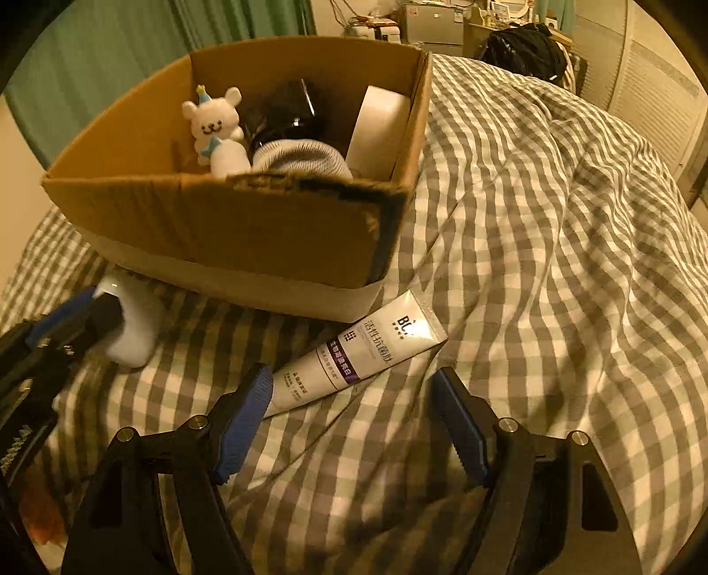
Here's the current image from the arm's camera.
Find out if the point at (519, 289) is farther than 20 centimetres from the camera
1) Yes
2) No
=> 2) No
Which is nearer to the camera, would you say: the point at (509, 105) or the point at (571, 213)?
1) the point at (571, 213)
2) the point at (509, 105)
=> 1) the point at (571, 213)
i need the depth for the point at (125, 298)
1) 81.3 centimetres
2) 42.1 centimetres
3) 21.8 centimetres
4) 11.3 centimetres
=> 4) 11.3 centimetres
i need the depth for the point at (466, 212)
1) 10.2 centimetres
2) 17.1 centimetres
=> 2) 17.1 centimetres
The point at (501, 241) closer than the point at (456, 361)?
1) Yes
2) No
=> 2) No
